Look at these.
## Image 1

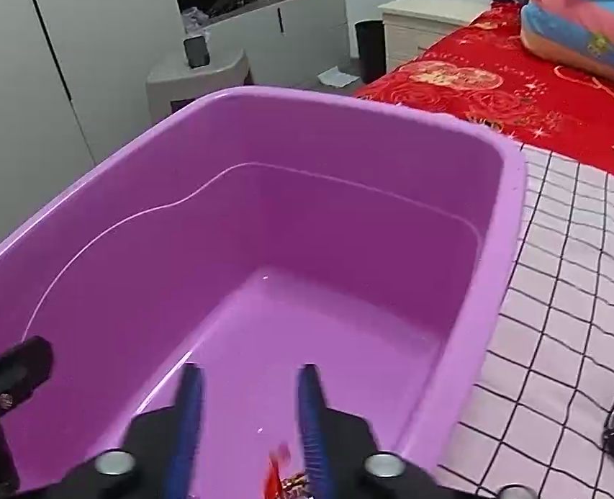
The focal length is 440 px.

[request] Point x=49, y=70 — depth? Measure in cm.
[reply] Depth: 112.2 centimeters.
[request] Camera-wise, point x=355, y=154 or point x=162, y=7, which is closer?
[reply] Point x=355, y=154 is closer.
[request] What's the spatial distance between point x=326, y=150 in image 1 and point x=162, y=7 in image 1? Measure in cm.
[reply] Estimated: 137.4 centimeters.
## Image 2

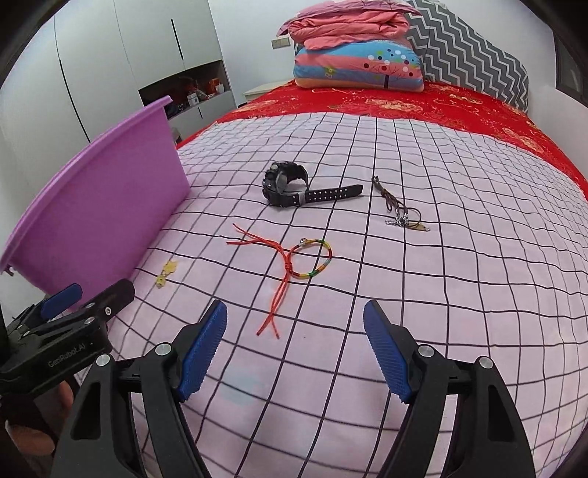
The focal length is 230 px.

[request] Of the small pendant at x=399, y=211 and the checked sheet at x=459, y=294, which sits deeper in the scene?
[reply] Looks like the small pendant.
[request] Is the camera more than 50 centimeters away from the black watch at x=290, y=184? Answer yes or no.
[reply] no
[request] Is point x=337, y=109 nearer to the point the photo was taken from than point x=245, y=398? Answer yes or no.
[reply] no
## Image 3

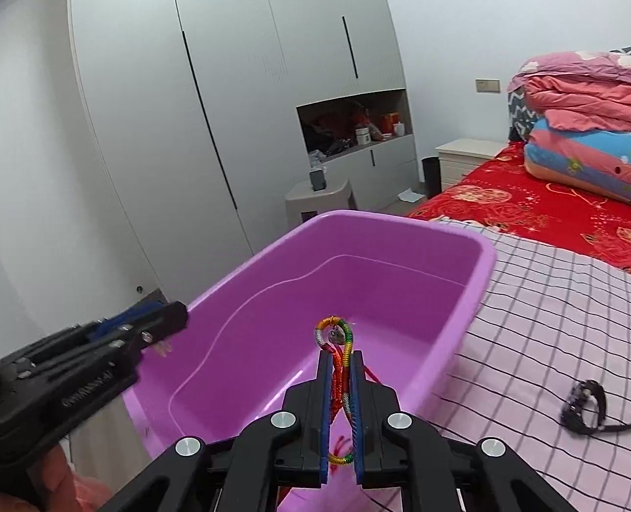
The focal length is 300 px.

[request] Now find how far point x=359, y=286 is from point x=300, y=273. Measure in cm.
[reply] Roughly 9.8 centimeters.
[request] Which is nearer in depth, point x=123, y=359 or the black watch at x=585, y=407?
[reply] Point x=123, y=359.
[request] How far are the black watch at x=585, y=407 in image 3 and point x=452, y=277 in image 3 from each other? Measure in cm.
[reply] My estimate is 24.0 centimeters.
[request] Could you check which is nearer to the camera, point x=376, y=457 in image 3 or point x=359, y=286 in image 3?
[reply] Point x=376, y=457 in image 3 is nearer the lens.
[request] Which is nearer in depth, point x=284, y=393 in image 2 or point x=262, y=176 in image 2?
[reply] It looks like point x=284, y=393 in image 2 is nearer.
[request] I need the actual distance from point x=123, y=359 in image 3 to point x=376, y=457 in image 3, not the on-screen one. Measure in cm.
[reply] Just about 10.1 centimeters.
